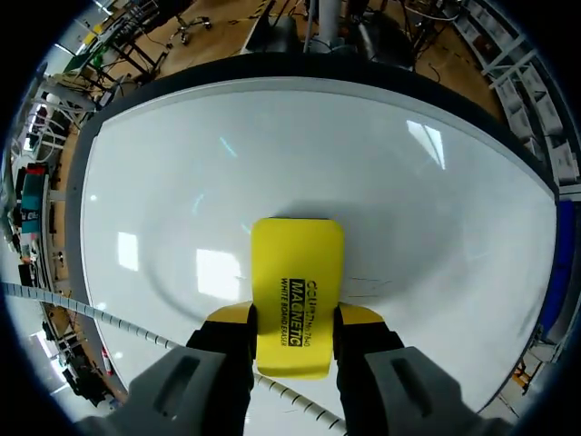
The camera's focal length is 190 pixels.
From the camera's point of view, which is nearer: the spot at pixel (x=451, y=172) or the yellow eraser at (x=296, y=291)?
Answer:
The yellow eraser at (x=296, y=291) is in front.
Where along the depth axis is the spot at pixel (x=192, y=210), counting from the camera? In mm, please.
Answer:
I'd say 132 millimeters.
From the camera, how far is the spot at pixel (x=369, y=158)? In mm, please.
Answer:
121 millimeters from the camera.
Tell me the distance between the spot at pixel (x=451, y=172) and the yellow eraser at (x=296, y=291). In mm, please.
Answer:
Close to 151 millimeters.
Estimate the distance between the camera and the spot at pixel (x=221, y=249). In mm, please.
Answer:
About 130 millimeters from the camera.
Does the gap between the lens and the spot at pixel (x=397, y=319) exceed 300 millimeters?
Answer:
no
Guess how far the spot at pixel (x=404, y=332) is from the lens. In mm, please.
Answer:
I'd say 119 millimeters.
